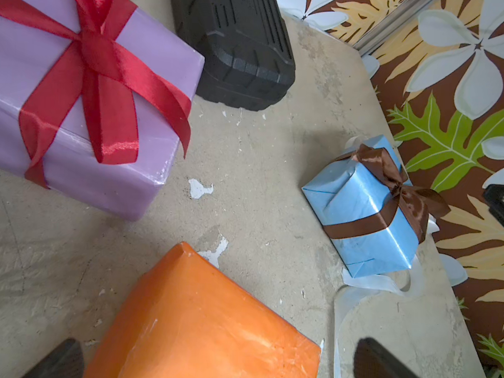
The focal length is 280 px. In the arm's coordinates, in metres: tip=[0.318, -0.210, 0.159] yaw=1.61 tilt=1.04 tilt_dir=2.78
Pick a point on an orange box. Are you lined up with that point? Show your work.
Orange box: at (201, 374)
Where the gripper would land if lowered straight down: (151, 351)
Offset right in the image ≈ 0.031 m
Offset up in the image ≈ -0.010 m
Image right, in the arm's axes = (cos(yaw), sin(yaw)) = (cos(1.61), sin(1.61)) = (-0.039, 0.999)
Image up, in the arm's axes = (-sin(yaw), cos(yaw)) = (-0.999, -0.039)
Move = offset right × image right + offset up × image up = 0.031 × (-0.039, 0.999) + (-0.010) × (-0.999, -0.039) = (0.009, 0.031) m
New position = tip + move = (0.318, -0.210) + (0.009, 0.031) = (0.327, -0.179) m
Distance to move = √(0.009² + 0.031²) = 0.032 m
Lined up (within 0.02 m)? 0.032 ≥ 0.02, so no
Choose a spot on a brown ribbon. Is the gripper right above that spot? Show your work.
Brown ribbon: at (420, 202)
Where the gripper would land if lowered straight down: (151, 351)
Offset right in the image ≈ 0.336 m
Offset up in the image ≈ 0.155 m
Image right, in the arm's axes = (cos(yaw), sin(yaw)) = (cos(1.61), sin(1.61)) = (-0.039, 0.999)
Image up, in the arm's axes = (-sin(yaw), cos(yaw)) = (-0.999, -0.039)
Move = offset right × image right + offset up × image up = 0.336 × (-0.039, 0.999) + 0.155 × (-0.999, -0.039) = (-0.168, 0.330) m
New position = tip + move = (0.318, -0.210) + (-0.168, 0.330) = (0.150, 0.120) m
Distance to move = √((-0.168)² + 0.330²) = 0.370 m
Lined up (within 0.02 m)? 0.370 ≥ 0.02, so no
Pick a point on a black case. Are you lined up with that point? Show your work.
Black case: at (229, 21)
Where the gripper would land if lowered straight down: (151, 351)
Offset right in the image ≈ 0.056 m
Offset up in the image ≈ 0.298 m
Image right, in the arm's axes = (cos(yaw), sin(yaw)) = (cos(1.61), sin(1.61)) = (-0.039, 0.999)
Image up, in the arm's axes = (-sin(yaw), cos(yaw)) = (-0.999, -0.039)
Move = offset right × image right + offset up × image up = 0.056 × (-0.039, 0.999) + 0.298 × (-0.999, -0.039) = (-0.300, 0.044) m
New position = tip + move = (0.318, -0.210) + (-0.300, 0.044) = (0.018, -0.166) m
Distance to move = √((-0.300)² + 0.044²) = 0.303 m
Lined up (within 0.02 m)? 0.303 ≥ 0.02, so no
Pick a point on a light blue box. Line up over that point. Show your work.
Light blue box: at (345, 195)
Where the gripper would land if lowered straight down: (151, 351)
Offset right in the image ≈ 0.226 m
Offset up in the image ≈ 0.150 m
Image right, in the arm's axes = (cos(yaw), sin(yaw)) = (cos(1.61), sin(1.61)) = (-0.039, 0.999)
Image up, in the arm's axes = (-sin(yaw), cos(yaw)) = (-0.999, -0.039)
Move = offset right × image right + offset up × image up = 0.226 × (-0.039, 0.999) + 0.150 × (-0.999, -0.039) = (-0.159, 0.220) m
New position = tip + move = (0.318, -0.210) + (-0.159, 0.220) = (0.159, 0.010) m
Distance to move = √((-0.159)² + 0.220²) = 0.271 m
Already lined up (within 0.02 m)? 0.271 ≥ 0.02, so no
